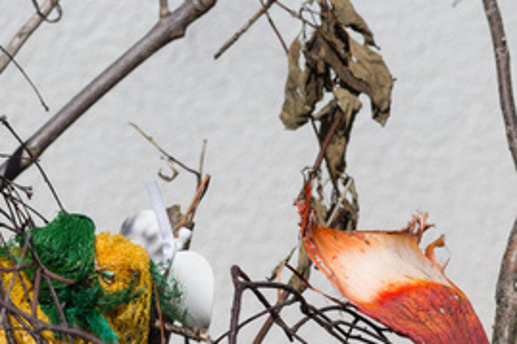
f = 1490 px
**Question:** What would you say the width of the dried brown leaf at (300, 91) is?
a. 9.0 centimetres
b. 4.7 centimetres
c. 2.4 centimetres
d. 1.3 centimetres
**Answer:** c.

